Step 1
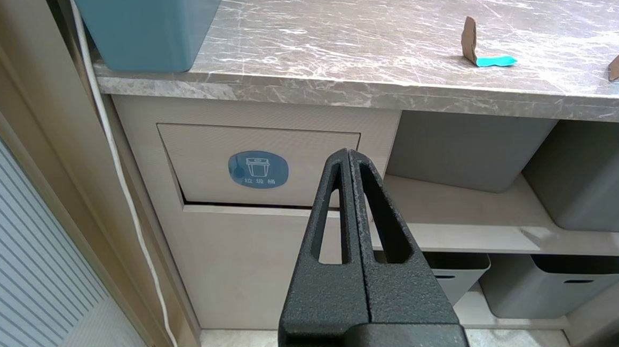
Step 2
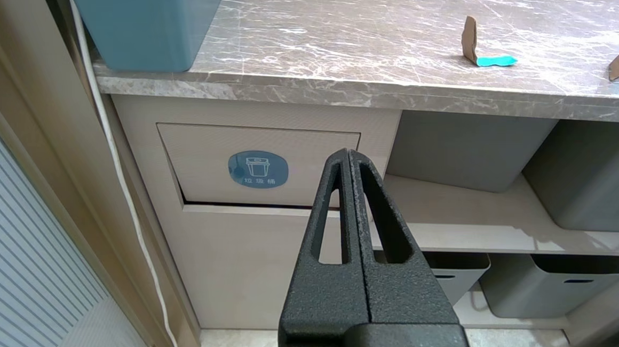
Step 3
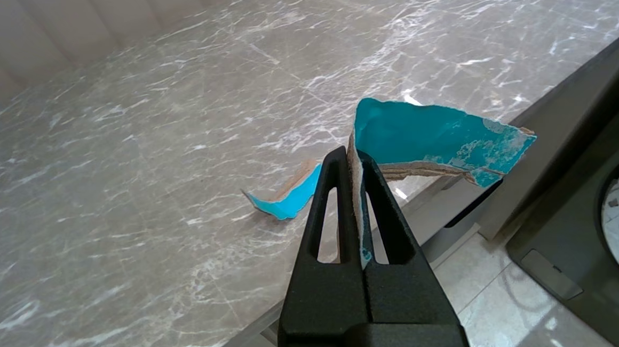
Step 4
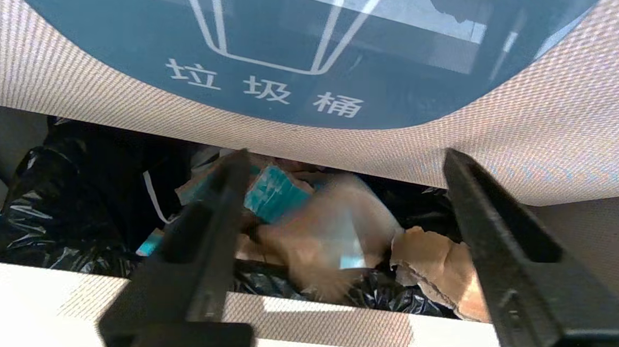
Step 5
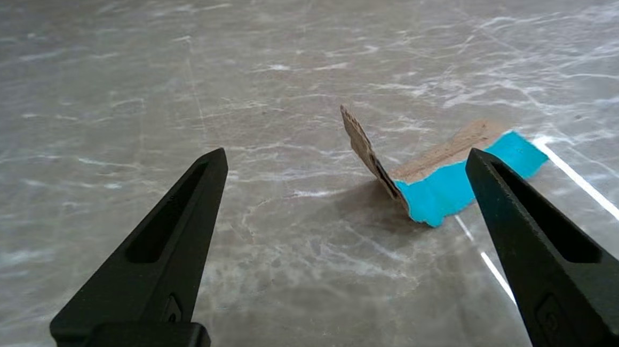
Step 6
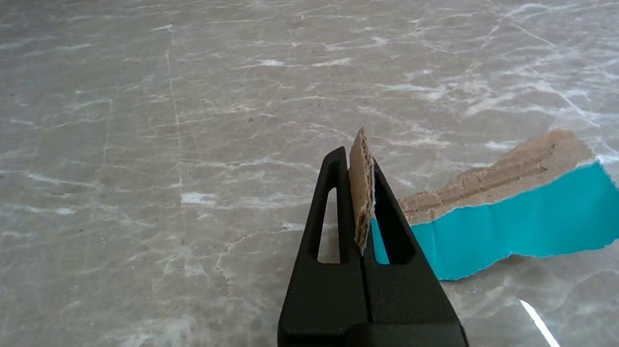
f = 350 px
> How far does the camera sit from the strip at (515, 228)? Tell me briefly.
The depth of the strip at (515, 228) is 11.6 cm.
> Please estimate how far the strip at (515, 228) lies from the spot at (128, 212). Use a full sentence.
distance from the strip at (515, 228) to the spot at (128, 212) is roughly 15.0 cm
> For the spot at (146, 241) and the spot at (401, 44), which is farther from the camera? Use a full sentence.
Between the spot at (146, 241) and the spot at (401, 44), the one lying at greater depth is the spot at (401, 44).
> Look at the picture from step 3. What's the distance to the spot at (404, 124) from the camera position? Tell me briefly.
The spot at (404, 124) is at a depth of 11.1 cm.
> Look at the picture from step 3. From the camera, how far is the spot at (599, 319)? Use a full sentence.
Looking through the camera, the spot at (599, 319) is about 94.1 cm away.
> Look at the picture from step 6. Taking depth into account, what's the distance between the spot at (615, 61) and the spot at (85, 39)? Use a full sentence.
The distance of the spot at (615, 61) from the spot at (85, 39) is about 34.6 cm.
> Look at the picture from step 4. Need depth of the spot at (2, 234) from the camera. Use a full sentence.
The distance between the lens and the spot at (2, 234) is 16.7 cm.
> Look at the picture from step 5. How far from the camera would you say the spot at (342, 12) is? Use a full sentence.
The estimated depth of the spot at (342, 12) from the camera is 30.6 cm.
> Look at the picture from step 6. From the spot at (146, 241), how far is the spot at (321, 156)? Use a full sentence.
The distance of the spot at (146, 241) from the spot at (321, 156) is about 8.1 cm.
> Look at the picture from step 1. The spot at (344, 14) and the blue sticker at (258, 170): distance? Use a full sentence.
A string stretched from the spot at (344, 14) to the blue sticker at (258, 170) would measure 31.0 cm.
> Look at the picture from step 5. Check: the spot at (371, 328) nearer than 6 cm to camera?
no
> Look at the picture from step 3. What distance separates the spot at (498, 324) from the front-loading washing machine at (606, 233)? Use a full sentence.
Between the spot at (498, 324) and the front-loading washing machine at (606, 233), the distance is 44.1 cm.
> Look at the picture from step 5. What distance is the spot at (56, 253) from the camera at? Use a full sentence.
Seen from the camera, the spot at (56, 253) lies at a depth of 15.4 cm.
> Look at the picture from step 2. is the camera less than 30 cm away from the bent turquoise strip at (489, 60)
no
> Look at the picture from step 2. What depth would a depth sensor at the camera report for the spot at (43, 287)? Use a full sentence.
The spot at (43, 287) has a depth from the camera of 51.3 cm.
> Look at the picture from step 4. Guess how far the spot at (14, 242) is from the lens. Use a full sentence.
The spot at (14, 242) has a depth from the camera of 16.6 cm.
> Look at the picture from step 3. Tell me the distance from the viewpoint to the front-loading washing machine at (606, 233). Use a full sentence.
The depth of the front-loading washing machine at (606, 233) is 75.9 cm.
